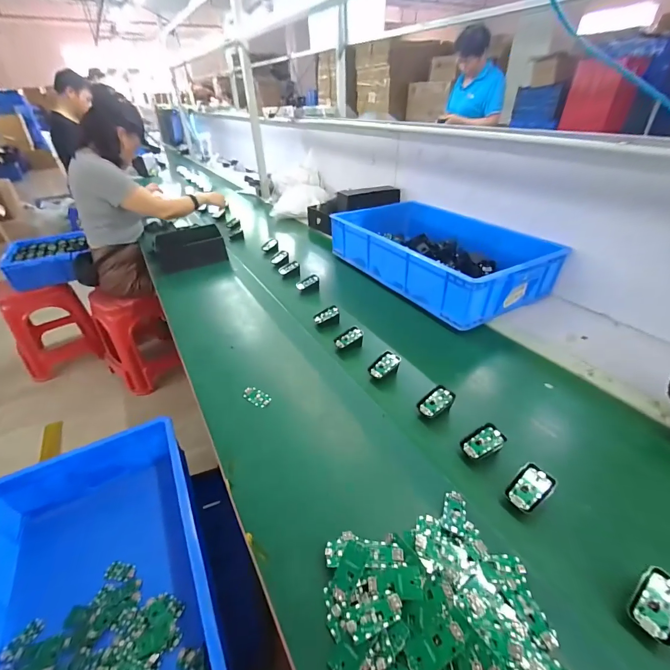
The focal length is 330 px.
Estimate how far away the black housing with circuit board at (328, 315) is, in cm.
88.1
